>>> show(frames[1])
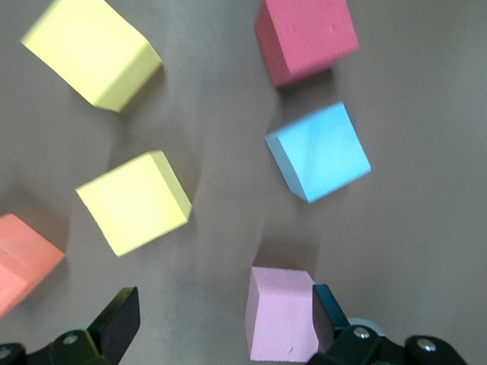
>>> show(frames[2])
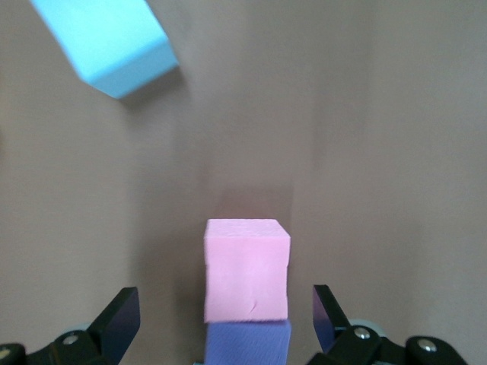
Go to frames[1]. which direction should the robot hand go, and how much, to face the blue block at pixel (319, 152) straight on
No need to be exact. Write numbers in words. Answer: Seven centimetres to the right, eight centimetres up
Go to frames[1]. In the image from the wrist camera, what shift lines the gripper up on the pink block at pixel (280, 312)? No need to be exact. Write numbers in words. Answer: Four centimetres to the right, six centimetres down
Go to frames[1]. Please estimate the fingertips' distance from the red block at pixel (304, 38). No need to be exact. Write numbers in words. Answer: Nineteen centimetres
